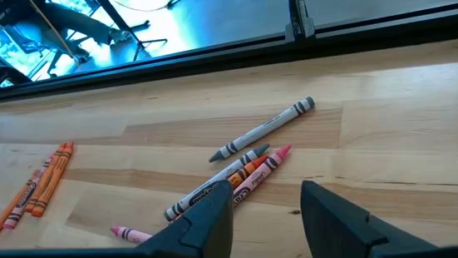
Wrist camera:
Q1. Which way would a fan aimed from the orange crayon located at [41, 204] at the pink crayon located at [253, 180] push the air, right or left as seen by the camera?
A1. Right

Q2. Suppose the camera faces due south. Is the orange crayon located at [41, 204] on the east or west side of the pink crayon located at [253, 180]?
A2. East

